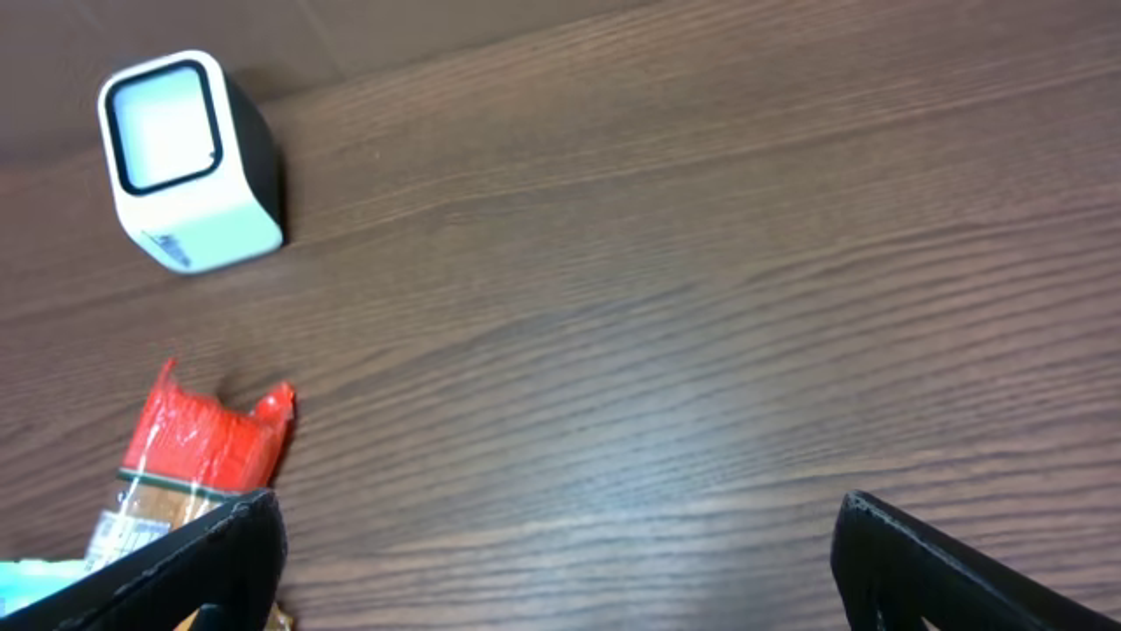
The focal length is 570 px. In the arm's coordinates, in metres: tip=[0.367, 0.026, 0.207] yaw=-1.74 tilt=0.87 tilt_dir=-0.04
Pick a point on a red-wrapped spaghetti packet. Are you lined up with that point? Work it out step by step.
Red-wrapped spaghetti packet: pixel (204, 449)
Going straight down, the gripper lands at: (618, 557)
Offset right in the picture ≈ -0.218 m
Offset up in the picture ≈ 0.051 m
Picture right, in the arm's axes = (cos(yaw), sin(yaw)) = (cos(-1.74), sin(-1.74)) = (-0.168, -0.986)
Picture up, in the arm's axes = (-sin(yaw), cos(yaw)) = (0.986, -0.168)
Move = offset right × picture right + offset up × picture up = -0.218 × (-0.168, -0.986) + 0.051 × (0.986, -0.168) = (0.087, 0.206) m
Target = tip + move = (0.367, 0.026) + (0.087, 0.206) = (0.454, 0.232) m
Distance to move = √(0.087² + 0.206²) = 0.224 m
Lined up (within 0.02 m)? 0.224 ≥ 0.02, so no
